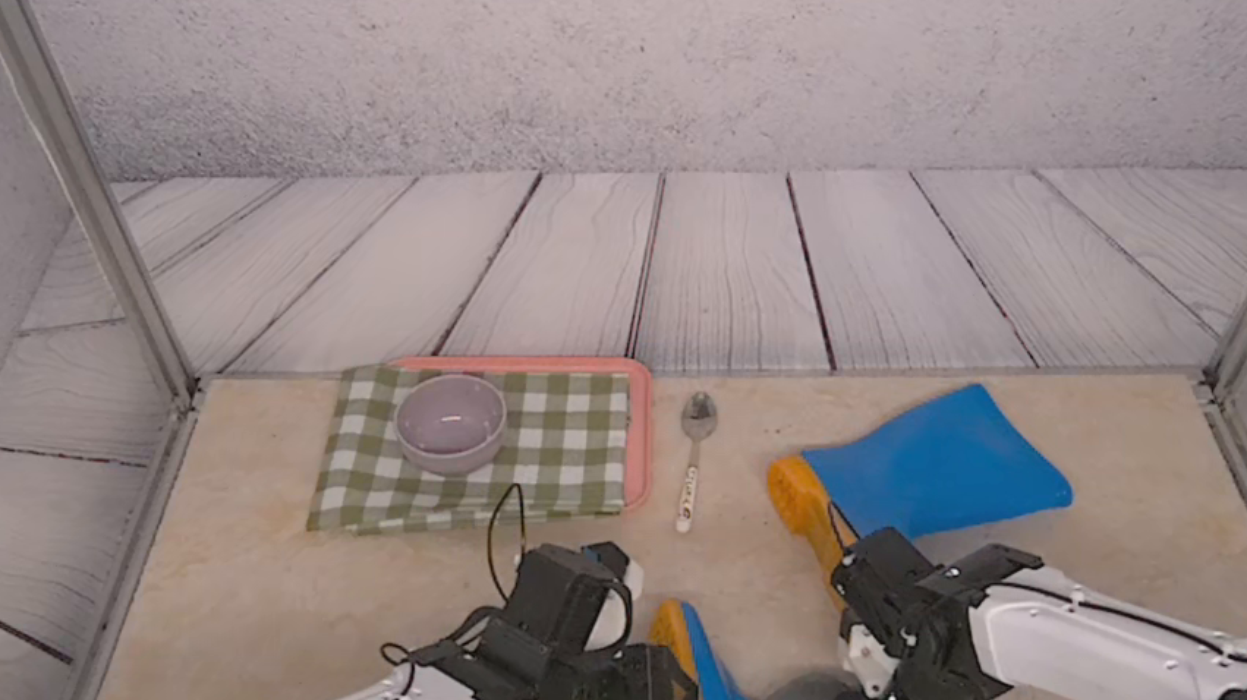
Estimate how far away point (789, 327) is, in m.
1.227
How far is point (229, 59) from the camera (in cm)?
98.8
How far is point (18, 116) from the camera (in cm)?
97.7
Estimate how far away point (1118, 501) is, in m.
1.118
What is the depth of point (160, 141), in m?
1.044
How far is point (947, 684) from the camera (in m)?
0.740
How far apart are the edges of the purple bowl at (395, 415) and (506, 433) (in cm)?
11.8
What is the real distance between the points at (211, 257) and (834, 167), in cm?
64.4
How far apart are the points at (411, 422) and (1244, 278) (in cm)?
88.9
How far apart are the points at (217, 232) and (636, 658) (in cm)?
65.7
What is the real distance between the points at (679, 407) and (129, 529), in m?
0.594
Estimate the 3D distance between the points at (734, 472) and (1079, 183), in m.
0.444
